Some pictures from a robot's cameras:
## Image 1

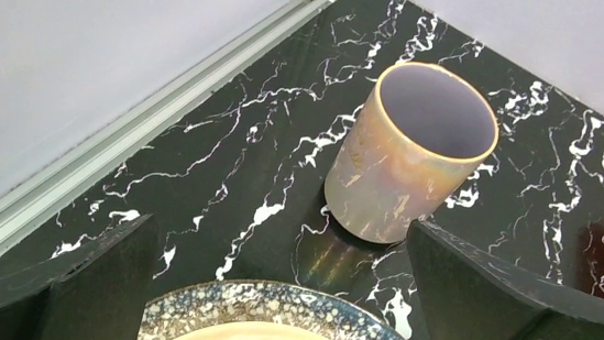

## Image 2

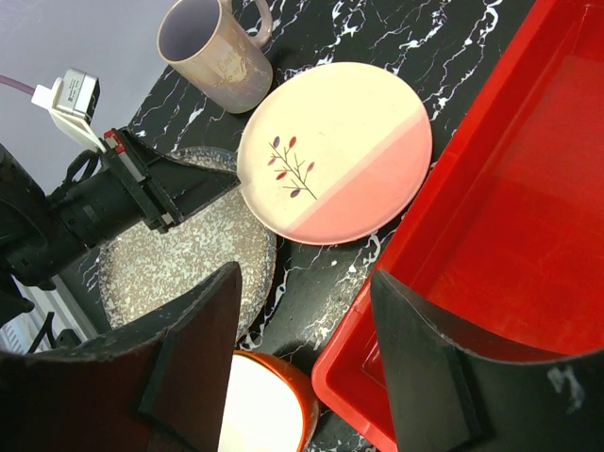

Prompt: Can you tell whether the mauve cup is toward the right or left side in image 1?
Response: right

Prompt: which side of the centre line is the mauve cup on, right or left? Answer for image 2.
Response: left

